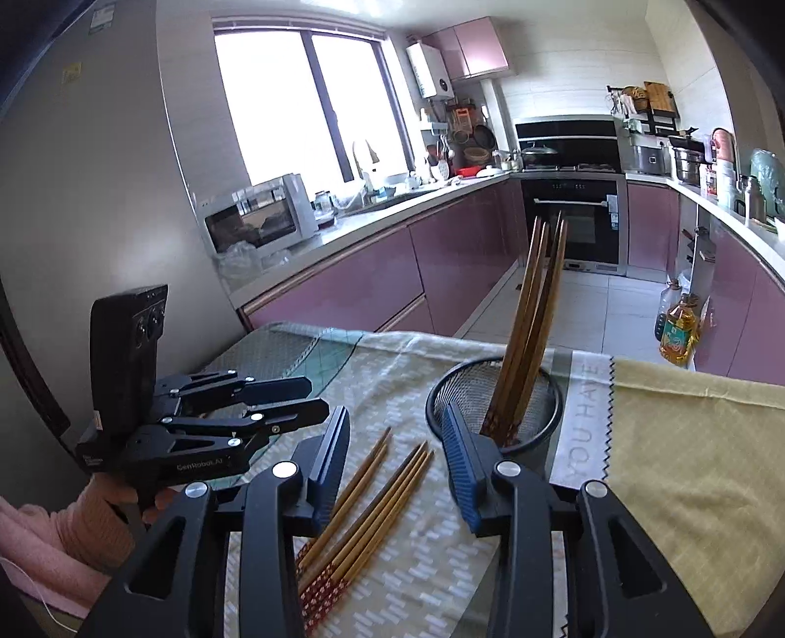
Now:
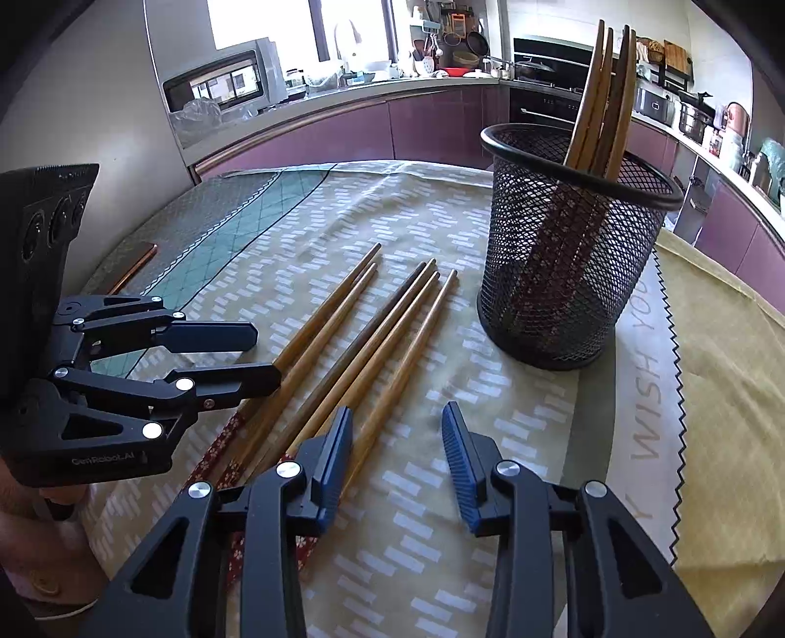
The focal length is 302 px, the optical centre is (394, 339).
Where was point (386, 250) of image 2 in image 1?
[395, 431]
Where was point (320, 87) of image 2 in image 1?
[347, 209]
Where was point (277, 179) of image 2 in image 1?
[316, 346]
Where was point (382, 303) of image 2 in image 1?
[391, 473]
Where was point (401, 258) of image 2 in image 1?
[404, 438]
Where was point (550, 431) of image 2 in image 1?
[480, 555]
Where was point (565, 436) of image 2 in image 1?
[489, 558]
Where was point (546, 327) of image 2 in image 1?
hidden
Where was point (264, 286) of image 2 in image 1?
hidden
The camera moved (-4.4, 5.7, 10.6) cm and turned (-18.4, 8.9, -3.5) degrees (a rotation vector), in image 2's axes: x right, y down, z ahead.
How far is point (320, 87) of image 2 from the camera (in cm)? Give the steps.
Match in image 1: (347, 209)
Lens distortion: too large to triangulate
Estimated depth ≈ 99.9 cm
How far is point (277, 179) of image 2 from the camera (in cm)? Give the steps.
Match in image 1: (316, 346)
Lens distortion: too large to triangulate
Estimated depth ≈ 32.7 cm
